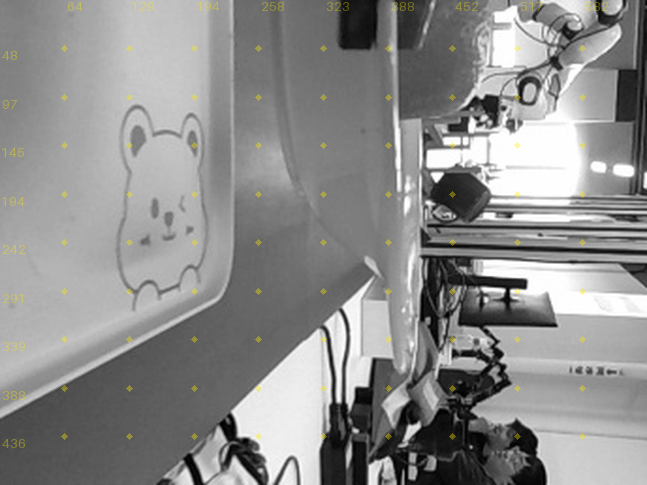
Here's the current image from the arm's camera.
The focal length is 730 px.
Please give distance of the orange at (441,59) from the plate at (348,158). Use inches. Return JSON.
{"answer_in": 1.5}

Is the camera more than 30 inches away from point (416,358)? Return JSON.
{"answer": true}

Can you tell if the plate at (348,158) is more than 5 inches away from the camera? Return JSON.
{"answer": true}

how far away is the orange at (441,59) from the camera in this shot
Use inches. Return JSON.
{"answer_in": 7.7}

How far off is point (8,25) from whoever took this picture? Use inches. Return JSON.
{"answer_in": 10.3}

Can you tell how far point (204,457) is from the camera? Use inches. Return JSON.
{"answer_in": 19.0}

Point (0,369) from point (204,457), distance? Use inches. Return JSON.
{"answer_in": 9.6}

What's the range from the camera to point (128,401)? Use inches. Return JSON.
{"answer_in": 14.4}

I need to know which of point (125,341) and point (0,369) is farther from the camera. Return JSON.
{"answer": "point (125,341)"}

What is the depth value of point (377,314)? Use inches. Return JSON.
{"answer_in": 43.9}

